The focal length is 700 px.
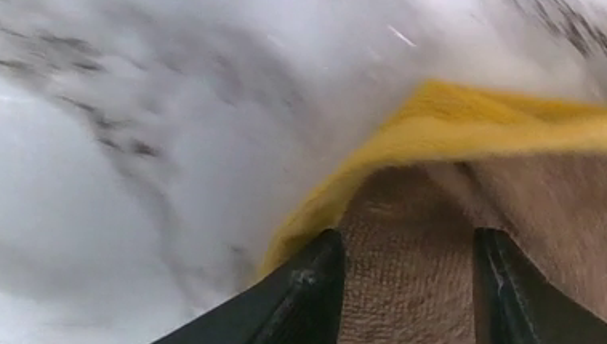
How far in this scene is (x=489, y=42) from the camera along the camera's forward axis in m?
0.143

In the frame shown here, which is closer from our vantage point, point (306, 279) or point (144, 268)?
point (306, 279)

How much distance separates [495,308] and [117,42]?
0.270 ft

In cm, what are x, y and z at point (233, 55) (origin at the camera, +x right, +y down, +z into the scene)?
(-1.3, -2.2, 13.7)

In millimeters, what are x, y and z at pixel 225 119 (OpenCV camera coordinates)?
(-15, -10, 141)

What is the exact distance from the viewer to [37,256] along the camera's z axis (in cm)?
14.6

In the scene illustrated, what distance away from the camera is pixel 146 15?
13.3 cm

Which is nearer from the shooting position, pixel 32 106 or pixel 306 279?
pixel 306 279

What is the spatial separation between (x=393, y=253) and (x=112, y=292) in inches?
2.29

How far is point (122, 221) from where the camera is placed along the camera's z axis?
14.6 centimetres

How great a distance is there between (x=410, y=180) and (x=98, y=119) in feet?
0.204

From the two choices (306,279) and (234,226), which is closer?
(306,279)

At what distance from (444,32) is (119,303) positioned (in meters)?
0.087

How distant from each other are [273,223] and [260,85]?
0.098 ft

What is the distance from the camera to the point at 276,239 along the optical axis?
15.2cm

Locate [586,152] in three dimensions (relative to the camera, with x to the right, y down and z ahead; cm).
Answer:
(6.3, -0.4, 14.7)

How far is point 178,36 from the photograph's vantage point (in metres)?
0.135

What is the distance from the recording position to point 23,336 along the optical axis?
15.2 cm

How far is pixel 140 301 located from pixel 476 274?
2.74 inches

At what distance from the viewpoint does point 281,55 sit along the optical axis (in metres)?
0.138

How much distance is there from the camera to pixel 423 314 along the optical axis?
161 millimetres
